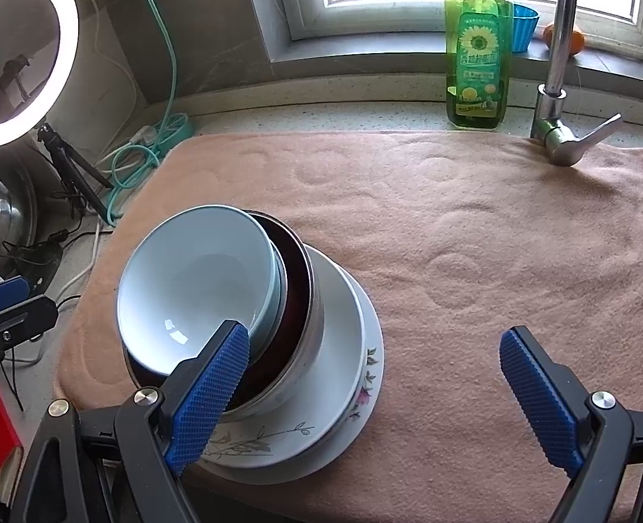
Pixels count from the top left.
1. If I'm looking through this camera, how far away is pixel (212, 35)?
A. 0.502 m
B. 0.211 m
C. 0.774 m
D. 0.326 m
A
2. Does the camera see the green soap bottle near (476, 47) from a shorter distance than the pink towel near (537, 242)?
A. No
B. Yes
A
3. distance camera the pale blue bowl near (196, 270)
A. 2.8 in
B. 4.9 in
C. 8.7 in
C
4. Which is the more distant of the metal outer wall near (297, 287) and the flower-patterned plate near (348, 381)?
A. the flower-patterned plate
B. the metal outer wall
A
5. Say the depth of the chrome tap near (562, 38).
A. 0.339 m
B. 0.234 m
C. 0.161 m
B
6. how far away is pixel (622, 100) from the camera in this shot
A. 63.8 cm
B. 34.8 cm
B
